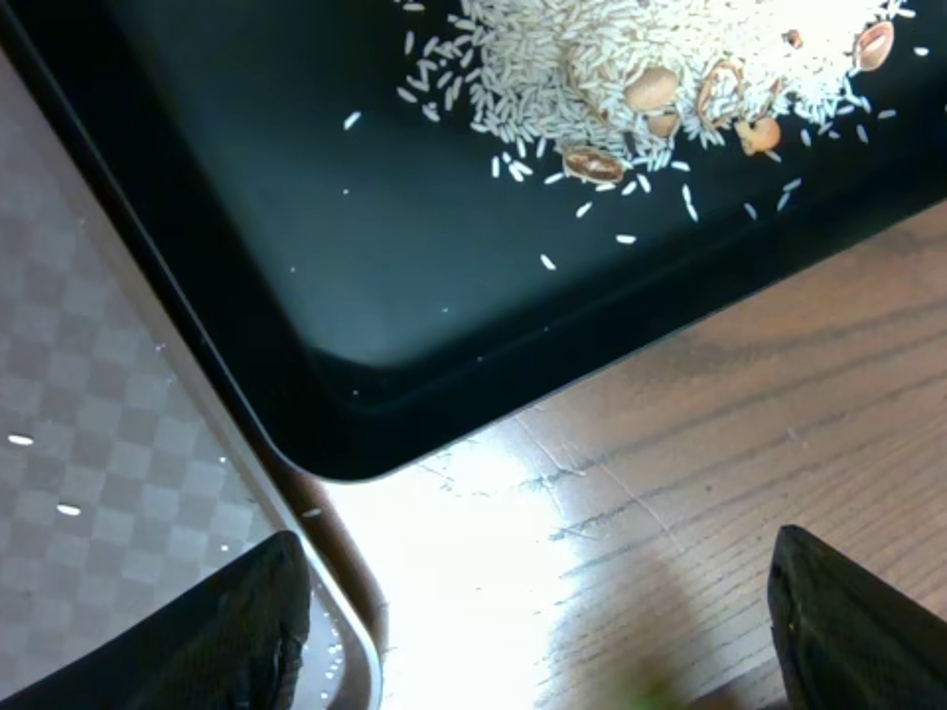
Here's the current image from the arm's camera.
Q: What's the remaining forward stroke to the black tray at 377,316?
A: about 13.0 cm
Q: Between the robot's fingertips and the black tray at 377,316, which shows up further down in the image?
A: the robot's fingertips
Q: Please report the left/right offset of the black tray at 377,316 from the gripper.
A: left by 5.1 cm
